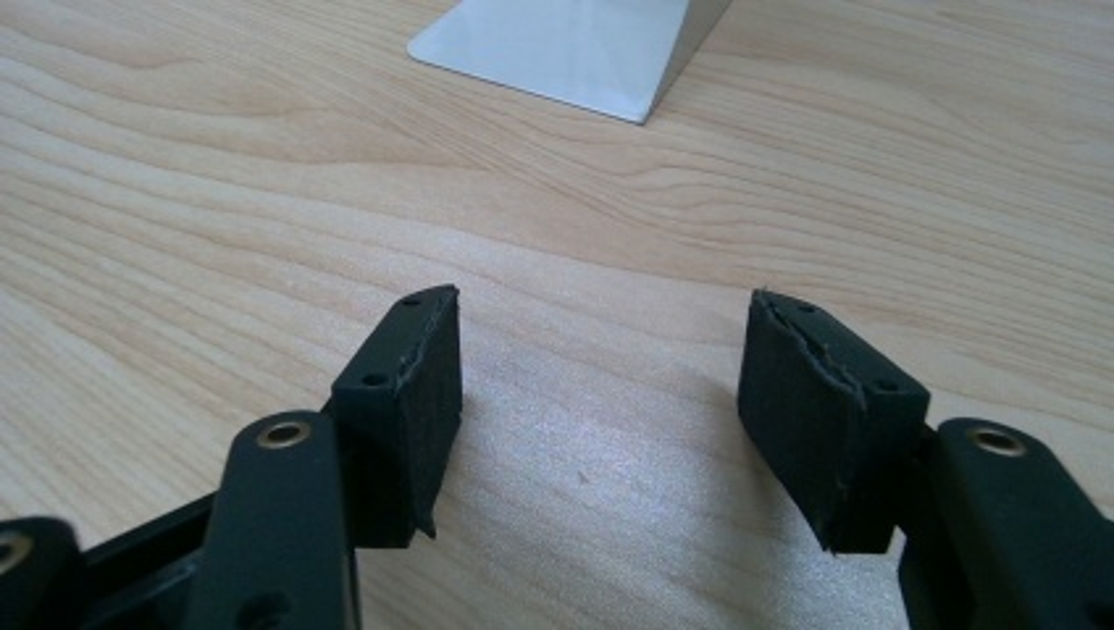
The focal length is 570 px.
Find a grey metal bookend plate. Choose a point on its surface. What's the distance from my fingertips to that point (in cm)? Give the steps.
Where the fingertips would meet: at (601, 347), depth: about 11.2 cm
Grey metal bookend plate: at (592, 53), depth: about 18.0 cm
Ahead = object depth - fingertip depth = 18.0 - 11.2 = 6.8 cm
Right of the fingertips: about 0.3 cm
Down from the fingertips: about -8.9 cm
Distance = sqrt(ahead^2 + right^2 + down^2) = sqrt(6.8^2 + 0.3^2 + (-8.9)^2) = 11.2 cm
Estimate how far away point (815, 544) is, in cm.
9.3
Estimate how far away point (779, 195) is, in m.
0.14
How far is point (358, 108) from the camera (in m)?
0.16
